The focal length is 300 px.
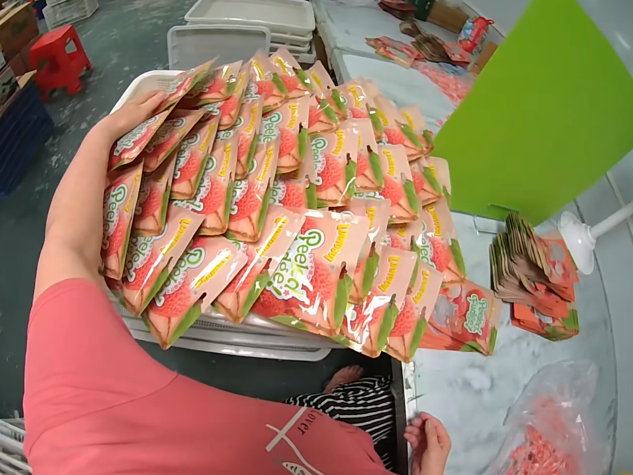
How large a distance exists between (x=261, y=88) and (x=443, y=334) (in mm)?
613

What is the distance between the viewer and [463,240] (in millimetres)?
746

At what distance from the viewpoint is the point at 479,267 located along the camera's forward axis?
0.709 metres

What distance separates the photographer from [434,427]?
0.441 m

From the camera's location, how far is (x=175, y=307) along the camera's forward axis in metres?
0.332

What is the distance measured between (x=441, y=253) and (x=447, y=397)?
328 mm

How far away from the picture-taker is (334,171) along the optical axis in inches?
17.05

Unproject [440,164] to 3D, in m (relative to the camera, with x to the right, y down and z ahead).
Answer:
(0.245, -0.145, 0.545)

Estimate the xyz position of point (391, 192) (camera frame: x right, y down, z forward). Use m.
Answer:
(0.113, -0.068, 0.440)

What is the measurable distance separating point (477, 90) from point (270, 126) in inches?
14.05

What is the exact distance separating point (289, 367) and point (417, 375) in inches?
22.46

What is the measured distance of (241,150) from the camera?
41.5 cm

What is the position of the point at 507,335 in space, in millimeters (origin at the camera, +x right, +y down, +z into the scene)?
(497, 239, 628)

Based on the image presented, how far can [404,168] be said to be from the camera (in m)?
0.461

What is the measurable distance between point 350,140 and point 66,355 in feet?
1.477

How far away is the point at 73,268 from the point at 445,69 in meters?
1.509

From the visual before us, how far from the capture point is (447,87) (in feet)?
3.546

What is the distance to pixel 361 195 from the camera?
1.469ft

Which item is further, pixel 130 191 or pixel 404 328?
pixel 404 328
